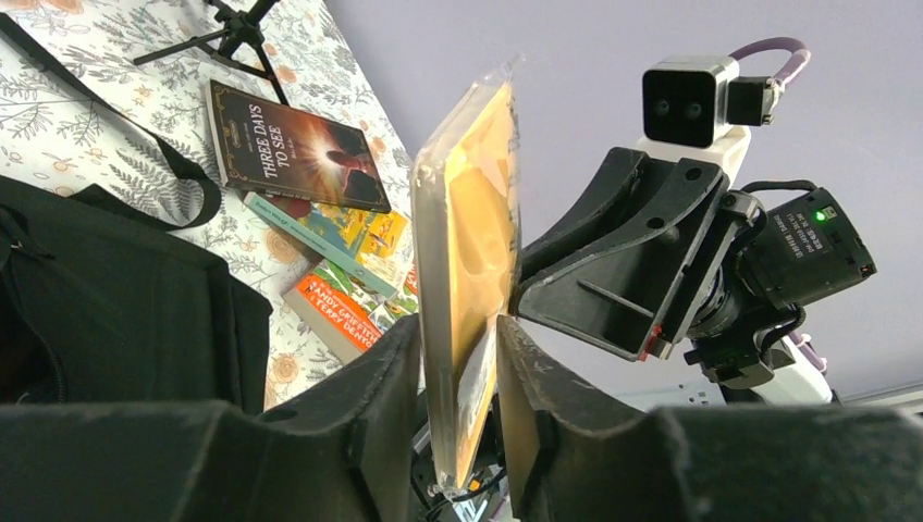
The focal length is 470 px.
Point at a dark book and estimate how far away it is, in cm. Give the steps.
Pixel: (293, 154)
Opposite edges: (211, 130), (384, 188)
Apparent size = sqrt((384 - 211)**2 + (188 - 130)**2) = 182 px
True size ~ 21.4 cm
Distance from the camera = focal length * true size / apparent size = 470 * 21.4 / 182 = 55.3 cm
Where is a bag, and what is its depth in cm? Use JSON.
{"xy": [136, 325], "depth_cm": 30.3}
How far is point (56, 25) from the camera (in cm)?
42.0
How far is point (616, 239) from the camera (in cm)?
20.8
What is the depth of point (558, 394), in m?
0.082
